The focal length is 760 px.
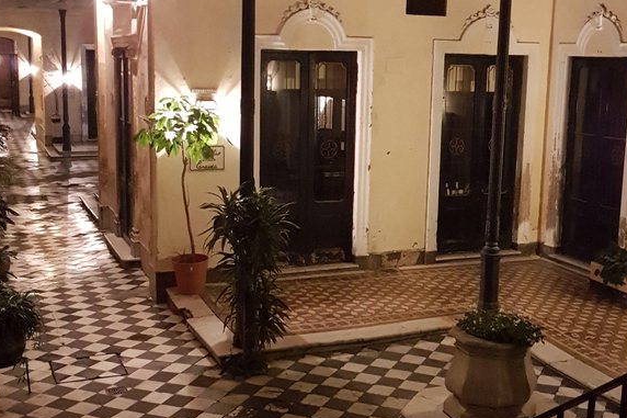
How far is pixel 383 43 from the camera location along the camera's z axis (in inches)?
356

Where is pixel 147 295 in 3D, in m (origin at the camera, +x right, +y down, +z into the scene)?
(-1.87, 0.98, 8.78)

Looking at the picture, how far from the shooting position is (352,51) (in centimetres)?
901

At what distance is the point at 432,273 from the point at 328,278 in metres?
1.31

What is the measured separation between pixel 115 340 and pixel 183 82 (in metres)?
2.80

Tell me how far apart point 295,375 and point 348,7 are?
4433 millimetres

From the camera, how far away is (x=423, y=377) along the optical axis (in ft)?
21.5

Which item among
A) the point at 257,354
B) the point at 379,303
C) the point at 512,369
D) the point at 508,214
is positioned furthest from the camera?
the point at 508,214

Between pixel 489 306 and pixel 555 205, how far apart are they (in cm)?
335

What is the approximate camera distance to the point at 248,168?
6716 millimetres

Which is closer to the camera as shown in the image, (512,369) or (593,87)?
(512,369)

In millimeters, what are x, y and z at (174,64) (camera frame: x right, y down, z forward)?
(-1480, -1548, 8237)

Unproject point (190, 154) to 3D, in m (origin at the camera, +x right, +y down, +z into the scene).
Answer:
(-1.30, -0.58, 8.12)

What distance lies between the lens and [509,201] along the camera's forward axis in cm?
1013

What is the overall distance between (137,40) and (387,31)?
292cm

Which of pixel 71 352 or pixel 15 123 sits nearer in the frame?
pixel 71 352

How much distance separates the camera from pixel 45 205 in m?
13.9

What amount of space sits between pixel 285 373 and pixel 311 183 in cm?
310

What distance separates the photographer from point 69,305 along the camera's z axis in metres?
8.48

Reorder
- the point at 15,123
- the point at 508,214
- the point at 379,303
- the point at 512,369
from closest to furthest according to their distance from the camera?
1. the point at 512,369
2. the point at 379,303
3. the point at 508,214
4. the point at 15,123

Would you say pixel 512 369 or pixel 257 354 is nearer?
pixel 512 369

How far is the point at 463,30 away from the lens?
933 centimetres

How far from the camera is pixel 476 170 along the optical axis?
983 cm
